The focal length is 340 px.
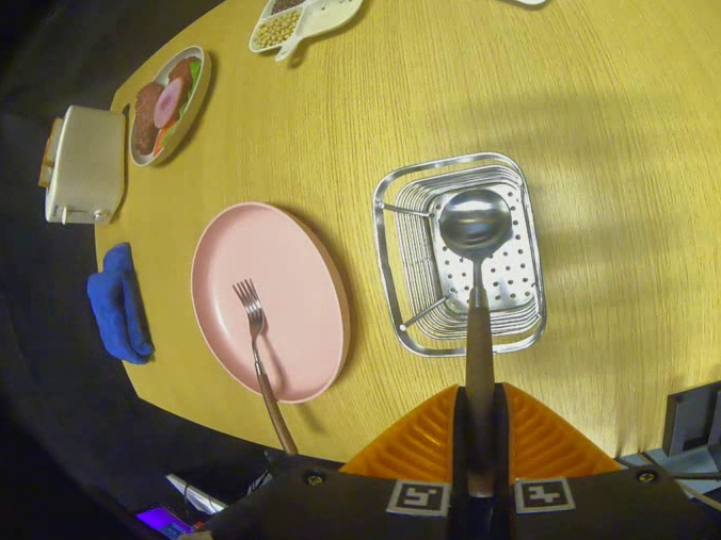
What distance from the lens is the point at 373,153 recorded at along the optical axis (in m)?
0.27

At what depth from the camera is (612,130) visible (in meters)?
0.18

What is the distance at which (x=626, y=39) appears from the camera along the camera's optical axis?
152 mm

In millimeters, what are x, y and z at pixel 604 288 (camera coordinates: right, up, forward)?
(170, -19, 200)

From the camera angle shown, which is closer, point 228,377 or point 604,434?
point 604,434

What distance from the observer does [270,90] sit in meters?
0.32

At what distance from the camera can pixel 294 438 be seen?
0.36 meters

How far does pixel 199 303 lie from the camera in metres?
0.36

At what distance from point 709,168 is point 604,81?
11.8 centimetres

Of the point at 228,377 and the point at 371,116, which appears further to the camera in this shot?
the point at 228,377

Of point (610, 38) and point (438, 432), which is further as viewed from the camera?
point (610, 38)

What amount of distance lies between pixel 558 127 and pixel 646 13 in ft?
0.58

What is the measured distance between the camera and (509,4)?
0.19m

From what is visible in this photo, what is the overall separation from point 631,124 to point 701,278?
0.493ft

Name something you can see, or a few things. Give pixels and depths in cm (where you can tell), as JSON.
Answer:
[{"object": "pink plate", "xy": [304, 260], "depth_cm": 30.6}, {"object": "square wire cutlery holder", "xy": [405, 281]}]

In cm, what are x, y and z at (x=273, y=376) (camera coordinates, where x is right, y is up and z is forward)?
(-10.1, -12.7, 34.5)

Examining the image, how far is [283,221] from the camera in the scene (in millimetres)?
310

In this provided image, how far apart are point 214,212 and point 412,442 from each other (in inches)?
13.91
